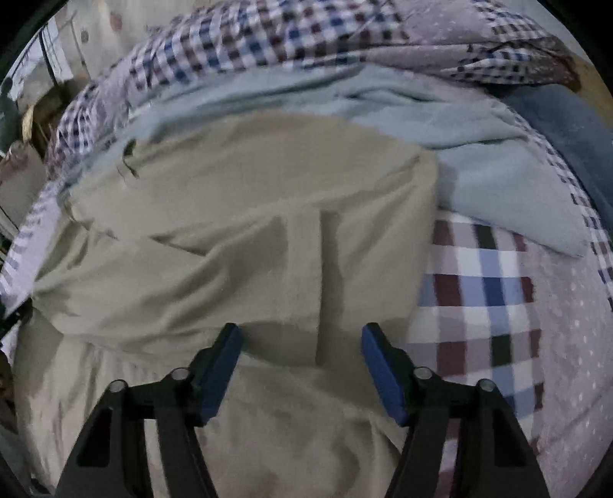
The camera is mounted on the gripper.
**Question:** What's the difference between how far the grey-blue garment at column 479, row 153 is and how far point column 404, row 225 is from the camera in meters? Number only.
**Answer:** 0.038

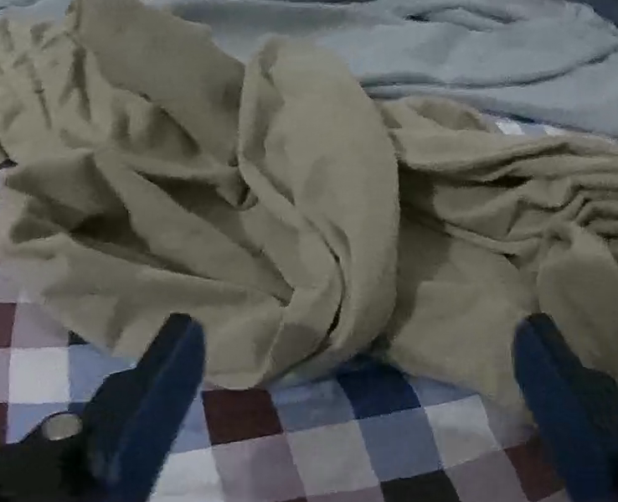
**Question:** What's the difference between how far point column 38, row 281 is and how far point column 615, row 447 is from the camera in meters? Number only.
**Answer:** 0.098

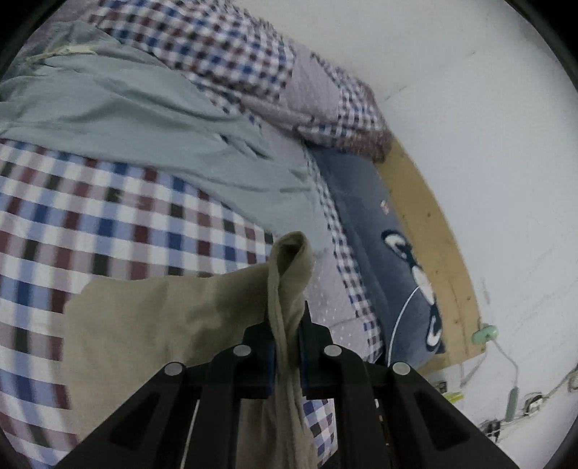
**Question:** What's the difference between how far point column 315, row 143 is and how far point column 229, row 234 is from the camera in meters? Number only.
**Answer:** 0.474

